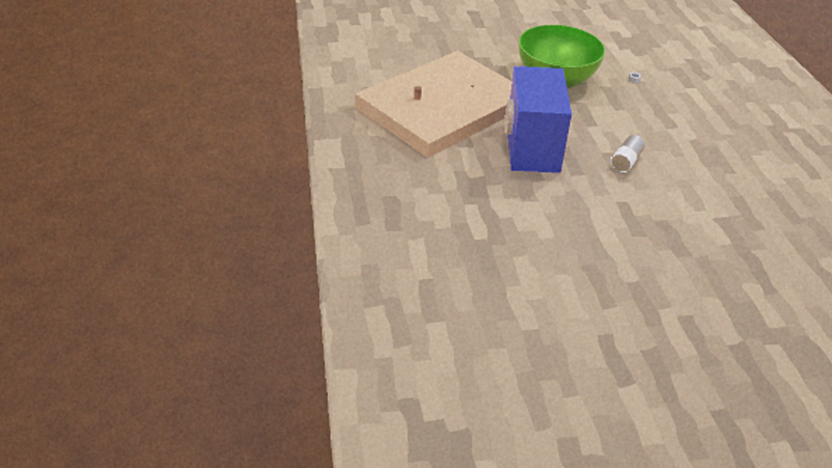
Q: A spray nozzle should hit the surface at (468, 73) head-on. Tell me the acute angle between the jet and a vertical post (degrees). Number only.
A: 0
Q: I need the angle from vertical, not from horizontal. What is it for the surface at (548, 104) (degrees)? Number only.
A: 90
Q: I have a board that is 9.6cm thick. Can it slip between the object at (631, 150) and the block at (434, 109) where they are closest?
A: Yes
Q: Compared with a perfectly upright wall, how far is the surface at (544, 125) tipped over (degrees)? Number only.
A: 0
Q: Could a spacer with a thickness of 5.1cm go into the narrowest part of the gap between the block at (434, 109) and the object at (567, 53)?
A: No
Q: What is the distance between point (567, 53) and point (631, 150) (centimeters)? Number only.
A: 25.0
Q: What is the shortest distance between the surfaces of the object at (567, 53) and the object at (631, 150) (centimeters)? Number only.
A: 12.3
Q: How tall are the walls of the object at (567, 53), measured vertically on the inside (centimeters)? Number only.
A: 5.0
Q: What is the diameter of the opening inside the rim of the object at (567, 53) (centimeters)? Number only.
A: 11.7
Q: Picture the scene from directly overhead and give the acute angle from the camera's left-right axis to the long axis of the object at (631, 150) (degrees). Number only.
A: 57
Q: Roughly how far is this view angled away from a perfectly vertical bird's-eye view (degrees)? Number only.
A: 47
